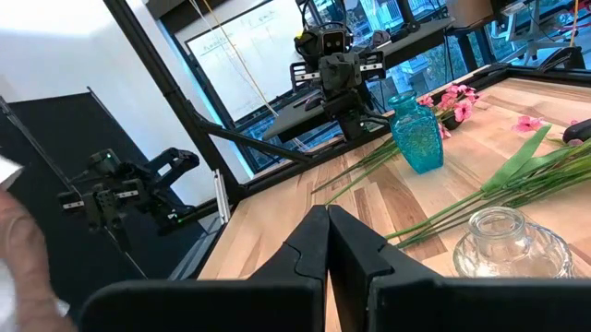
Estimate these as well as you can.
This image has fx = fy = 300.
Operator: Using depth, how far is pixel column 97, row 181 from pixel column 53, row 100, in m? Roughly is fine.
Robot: 2.1
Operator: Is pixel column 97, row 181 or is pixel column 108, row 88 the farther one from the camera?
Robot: pixel column 108, row 88
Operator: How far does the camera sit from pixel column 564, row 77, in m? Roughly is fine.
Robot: 0.5
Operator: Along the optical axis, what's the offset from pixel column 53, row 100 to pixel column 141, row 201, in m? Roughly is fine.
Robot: -1.5
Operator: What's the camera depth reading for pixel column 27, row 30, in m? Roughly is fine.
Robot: 2.4
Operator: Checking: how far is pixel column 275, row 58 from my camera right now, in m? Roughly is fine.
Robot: 3.1
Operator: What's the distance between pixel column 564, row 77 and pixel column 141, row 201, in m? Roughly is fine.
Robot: 1.0
